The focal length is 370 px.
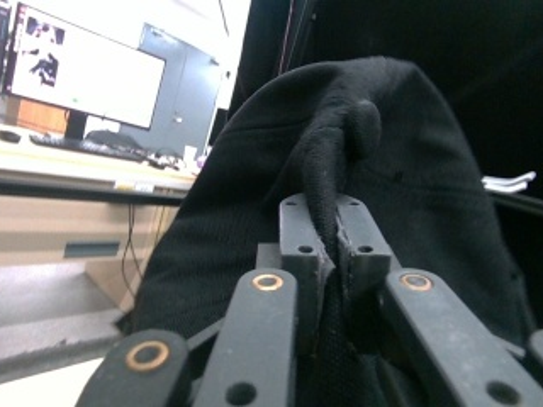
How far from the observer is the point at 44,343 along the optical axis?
1.473 meters

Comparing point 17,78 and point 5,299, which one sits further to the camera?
point 5,299

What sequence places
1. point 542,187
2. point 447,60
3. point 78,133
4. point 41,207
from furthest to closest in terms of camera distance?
point 78,133
point 41,207
point 447,60
point 542,187

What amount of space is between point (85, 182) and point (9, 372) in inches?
28.18

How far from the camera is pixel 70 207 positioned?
1.408m

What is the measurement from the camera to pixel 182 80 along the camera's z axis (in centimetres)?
409.3

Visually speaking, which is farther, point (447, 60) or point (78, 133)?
point (78, 133)

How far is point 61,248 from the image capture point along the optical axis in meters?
1.443

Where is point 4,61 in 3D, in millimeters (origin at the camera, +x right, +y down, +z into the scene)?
(-1041, -552, 1450)

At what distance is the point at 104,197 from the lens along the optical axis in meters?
1.241

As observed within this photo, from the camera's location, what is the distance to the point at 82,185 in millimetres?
1261

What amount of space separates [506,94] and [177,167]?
1.439 meters

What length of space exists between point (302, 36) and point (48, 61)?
1047 millimetres

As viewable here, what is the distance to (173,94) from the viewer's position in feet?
13.367

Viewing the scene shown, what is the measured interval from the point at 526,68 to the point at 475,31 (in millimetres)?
193

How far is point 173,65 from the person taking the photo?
3.984m

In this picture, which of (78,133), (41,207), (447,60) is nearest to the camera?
(447,60)

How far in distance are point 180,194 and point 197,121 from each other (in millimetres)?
2963

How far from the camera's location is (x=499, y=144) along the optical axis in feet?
3.469

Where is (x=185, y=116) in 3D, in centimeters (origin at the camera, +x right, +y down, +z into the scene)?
(-97.3, -99.5, 422.0)

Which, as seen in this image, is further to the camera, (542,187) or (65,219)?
(65,219)

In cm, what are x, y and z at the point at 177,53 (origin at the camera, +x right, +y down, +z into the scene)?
(-100.8, -161.2, 396.8)

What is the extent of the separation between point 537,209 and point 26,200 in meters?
1.617
